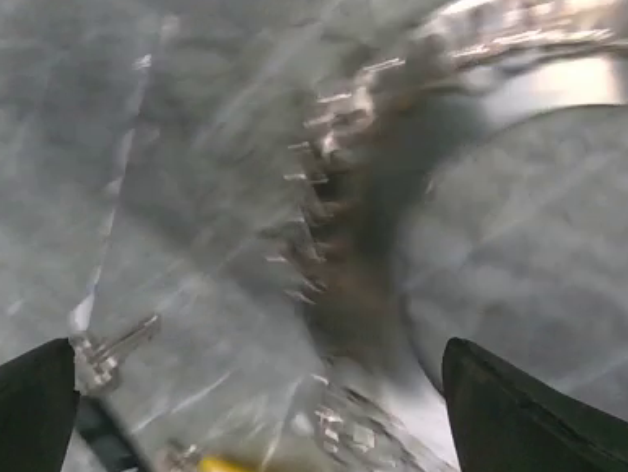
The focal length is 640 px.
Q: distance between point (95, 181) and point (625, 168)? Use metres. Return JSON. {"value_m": 0.145}
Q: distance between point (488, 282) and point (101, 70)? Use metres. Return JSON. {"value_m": 0.120}
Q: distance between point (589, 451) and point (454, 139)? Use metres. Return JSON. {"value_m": 0.081}
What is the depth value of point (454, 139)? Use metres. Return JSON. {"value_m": 0.147}
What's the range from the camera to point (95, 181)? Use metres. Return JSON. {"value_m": 0.196}
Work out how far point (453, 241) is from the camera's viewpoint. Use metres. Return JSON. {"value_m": 0.156}
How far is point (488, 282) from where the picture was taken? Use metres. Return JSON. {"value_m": 0.155}
